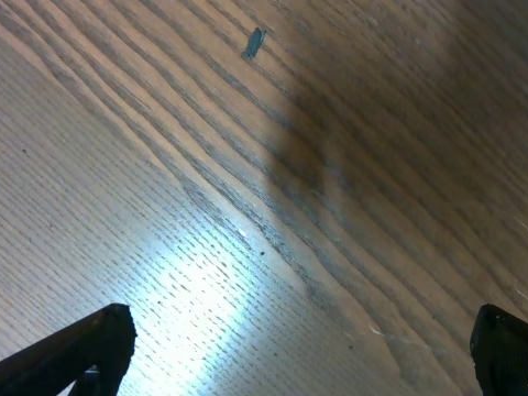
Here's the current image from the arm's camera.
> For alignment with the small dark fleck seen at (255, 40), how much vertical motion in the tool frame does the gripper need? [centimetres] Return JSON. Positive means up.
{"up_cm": 6.6}
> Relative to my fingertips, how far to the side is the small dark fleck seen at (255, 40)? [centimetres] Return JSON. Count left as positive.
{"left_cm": 1.8}
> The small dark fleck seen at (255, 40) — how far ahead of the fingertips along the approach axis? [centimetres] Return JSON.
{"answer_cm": 10.8}
